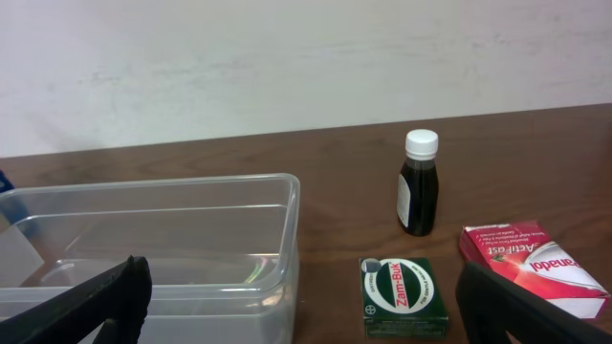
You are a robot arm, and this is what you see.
Prompt: Can you tell how far the red box at (513, 247) is from the camera? [centimetres] Round it. Tell me briefly.
Response: It's 27 centimetres away.

Prompt: Depth to the container at (208, 225), please. [centimetres] Round it. Tell me briefly.
Response: Its depth is about 33 centimetres.

Prompt: How far is it from the green Zam-Buk box at (404, 311) over to the bottle at (417, 189)? [centimetres] Round it. Tell me briefly.
Response: Close to 12 centimetres.

Prompt: how wide would u say the bottle at (417, 189) is
[centimetres] Round it. Tell me briefly.
Response: Maybe 4 centimetres.

Prompt: Judging from the image, how far is the container at (208, 225) from the red box at (513, 247)? [centimetres] Round it. Tell me briefly.
Response: I get 29 centimetres.

